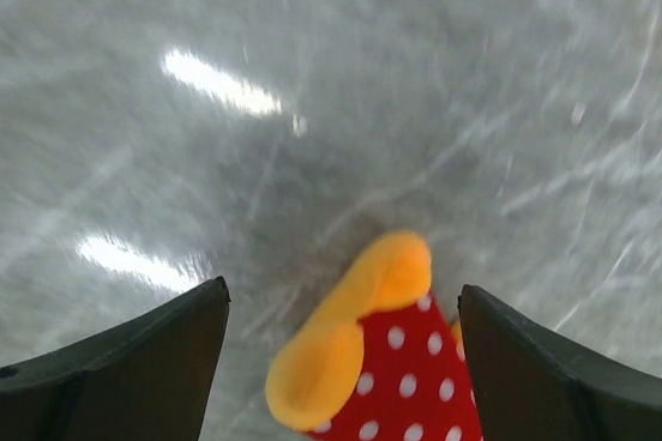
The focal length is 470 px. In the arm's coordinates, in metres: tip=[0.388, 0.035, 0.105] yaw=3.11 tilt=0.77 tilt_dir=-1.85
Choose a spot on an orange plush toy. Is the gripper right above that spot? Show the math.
Orange plush toy: at (369, 379)
Where the gripper would land: (310, 249)
Error right in the picture ~ 0.016 m
Error up in the picture ~ -0.044 m
Picture right, in the arm's axes = (cos(yaw), sin(yaw)) = (cos(3.11), sin(3.11)) = (-1.000, 0.032)
Picture up, in the arm's axes = (-sin(yaw), cos(yaw)) = (-0.032, -1.000)
Move = error right * picture right + error up * picture up = 0.016 * (-1.000, 0.032) + (-0.044) * (-0.032, -1.000) = (-0.015, 0.045) m
New position = tip + move = (0.388, 0.035) + (-0.015, 0.045) = (0.373, 0.080) m
Length of the move = sqrt((-0.015)**2 + 0.045**2) = 0.047 m
Lined up (within 0.02 m)? 0.047 >= 0.02, so no
